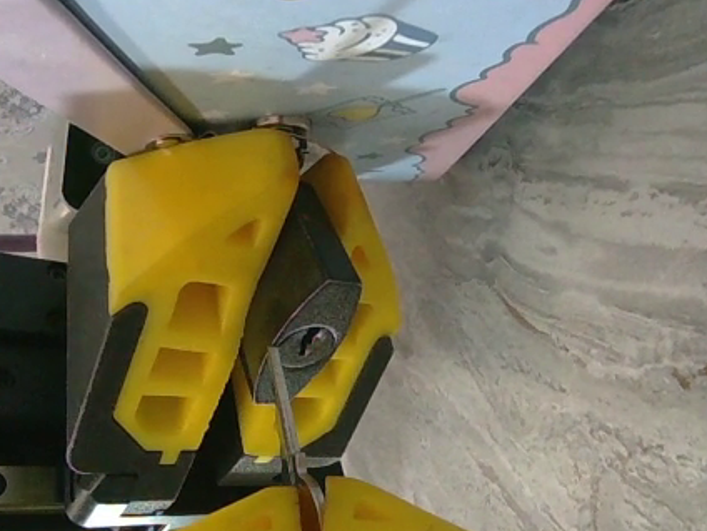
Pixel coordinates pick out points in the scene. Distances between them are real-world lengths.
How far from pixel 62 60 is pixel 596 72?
111 mm

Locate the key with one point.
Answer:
(285, 413)

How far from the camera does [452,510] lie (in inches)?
9.29

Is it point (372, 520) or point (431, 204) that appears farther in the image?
point (431, 204)

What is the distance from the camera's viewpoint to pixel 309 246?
0.109 meters

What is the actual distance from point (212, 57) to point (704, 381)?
0.337 ft

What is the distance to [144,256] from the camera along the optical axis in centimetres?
10.6

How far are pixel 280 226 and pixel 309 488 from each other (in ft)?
0.149

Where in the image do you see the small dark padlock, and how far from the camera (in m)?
(307, 309), 0.106 m

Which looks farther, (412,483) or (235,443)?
(412,483)

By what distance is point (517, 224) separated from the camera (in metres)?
0.178

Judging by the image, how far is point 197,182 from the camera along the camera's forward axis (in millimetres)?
112

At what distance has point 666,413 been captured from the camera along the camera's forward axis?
13.2cm

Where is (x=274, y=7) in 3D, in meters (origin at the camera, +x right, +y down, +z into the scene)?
(-0.009, -0.029, 0.073)

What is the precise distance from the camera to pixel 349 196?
4.78 inches

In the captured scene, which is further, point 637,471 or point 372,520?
point 637,471

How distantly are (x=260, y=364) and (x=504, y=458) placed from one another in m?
0.110

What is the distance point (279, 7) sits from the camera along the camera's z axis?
7.3 centimetres

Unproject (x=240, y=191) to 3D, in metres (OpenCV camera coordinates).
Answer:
(-0.019, -0.012, 0.109)
